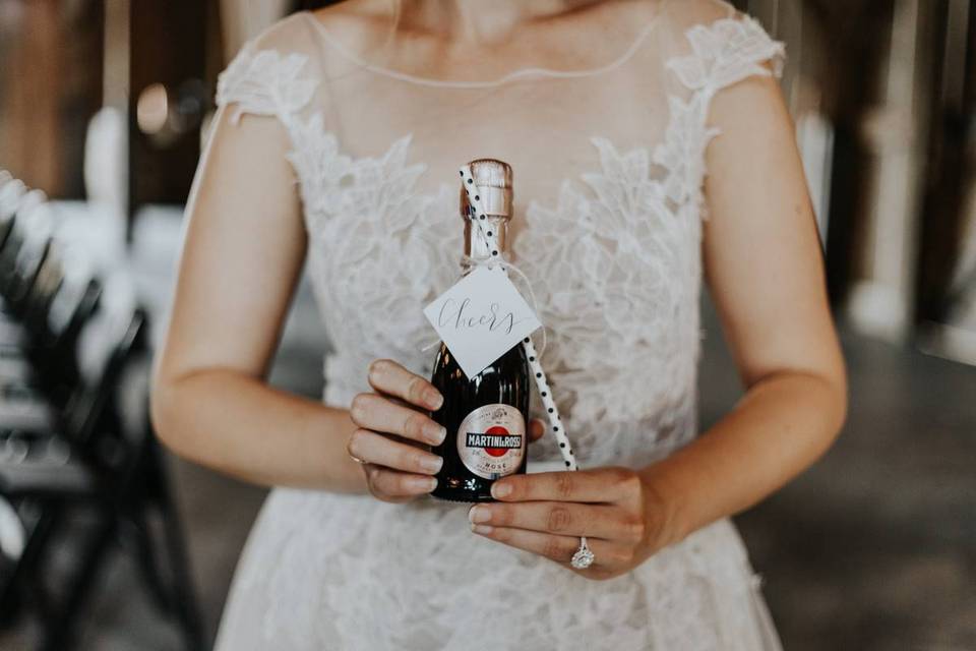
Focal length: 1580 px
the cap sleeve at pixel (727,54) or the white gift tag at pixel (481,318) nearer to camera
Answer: white gift tag
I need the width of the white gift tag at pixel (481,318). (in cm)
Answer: 5.0
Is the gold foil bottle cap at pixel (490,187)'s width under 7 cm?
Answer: Yes
